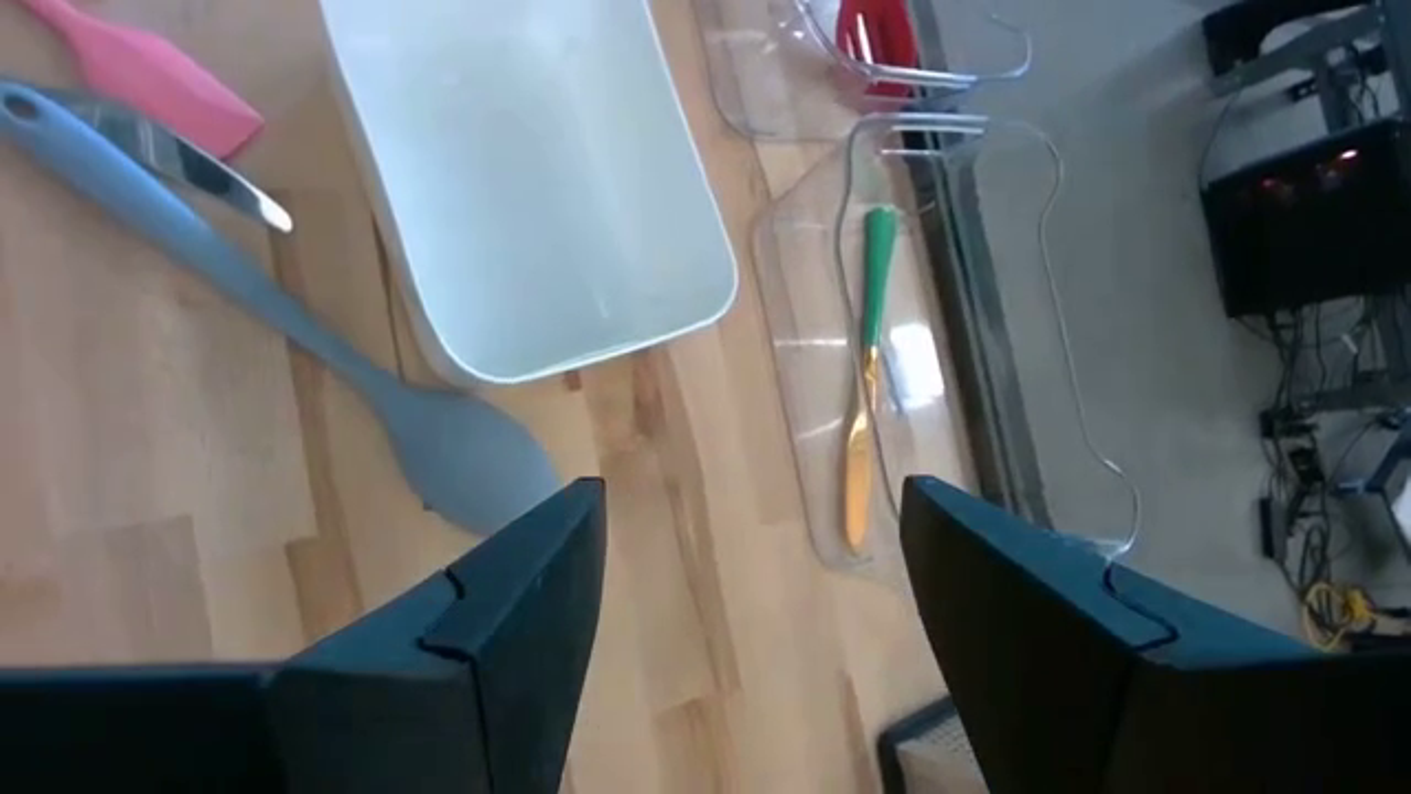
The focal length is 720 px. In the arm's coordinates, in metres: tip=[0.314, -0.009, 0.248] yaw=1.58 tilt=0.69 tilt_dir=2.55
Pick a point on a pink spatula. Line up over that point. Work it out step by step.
Pink spatula: at (135, 67)
Spot straight below the gripper: (491, 525)
Offset right in the image ≈ -0.158 m
Offset up in the image ≈ 0.185 m
Image right, in the arm's axes = (cos(yaw), sin(yaw)) = (cos(1.58), sin(1.58)) = (-0.009, 1.000)
Image up, in the arm's axes = (-sin(yaw), cos(yaw)) = (-1.000, -0.009)
Move = offset right × image right + offset up × image up = -0.158 × (-0.009, 1.000) + 0.185 × (-1.000, -0.009) = (-0.184, -0.160) m
New position = tip + move = (0.314, -0.009) + (-0.184, -0.160) = (0.130, -0.169) m
Length of the move = √((-0.184)² + (-0.160)²) = 0.244 m
Lined up already (within 0.02 m)? 0.244 ≥ 0.02, so no
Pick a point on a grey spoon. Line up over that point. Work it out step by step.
Grey spoon: at (477, 470)
Spot straight below the gripper: (491, 525)
Offset right in the image ≈ -0.009 m
Offset up in the image ≈ 0.025 m
Image right, in the arm's axes = (cos(yaw), sin(yaw)) = (cos(1.58), sin(1.58)) = (-0.009, 1.000)
Image up, in the arm's axes = (-sin(yaw), cos(yaw)) = (-1.000, -0.009)
Move = offset right × image right + offset up × image up = -0.009 × (-0.009, 1.000) + 0.025 × (-1.000, -0.009) = (-0.025, -0.009) m
New position = tip + move = (0.314, -0.009) + (-0.025, -0.009) = (0.289, -0.018) m
Length of the move = √((-0.025)² + (-0.009)²) = 0.027 m
Lined up already (within 0.02 m)? 0.027 ≥ 0.02, so no
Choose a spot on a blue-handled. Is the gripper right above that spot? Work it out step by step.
Blue-handled: at (40, 129)
Spot straight below the gripper: (491, 525)
Offset right in the image ≈ -0.181 m
Offset up in the image ≈ 0.147 m
Image right, in the arm's axes = (cos(yaw), sin(yaw)) = (cos(1.58), sin(1.58)) = (-0.009, 1.000)
Image up, in the arm's axes = (-sin(yaw), cos(yaw)) = (-1.000, -0.009)
Move = offset right × image right + offset up × image up = -0.181 × (-0.009, 1.000) + 0.147 × (-1.000, -0.009) = (-0.145, -0.182) m
New position = tip + move = (0.314, -0.009) + (-0.145, -0.182) = (0.169, -0.191) m
Length of the move = √((-0.145)² + (-0.182)²) = 0.233 m
Lined up (within 0.02 m)? 0.233 ≥ 0.02, so no
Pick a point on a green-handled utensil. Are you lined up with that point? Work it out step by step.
Green-handled utensil: at (878, 228)
Spot straight below the gripper: (491, 525)
Offset right in the image ≈ 0.240 m
Offset up in the image ≈ 0.197 m
Image right, in the arm's axes = (cos(yaw), sin(yaw)) = (cos(1.58), sin(1.58)) = (-0.009, 1.000)
Image up, in the arm's axes = (-sin(yaw), cos(yaw)) = (-1.000, -0.009)
Move = offset right × image right + offset up × image up = 0.240 × (-0.009, 1.000) + 0.197 × (-1.000, -0.009) = (-0.199, 0.238) m
New position = tip + move = (0.314, -0.009) + (-0.199, 0.238) = (0.115, 0.229) m
Length of the move = √((-0.199)² + 0.238²) = 0.310 m
Lined up (within 0.02 m)? 0.310 ≥ 0.02, so no
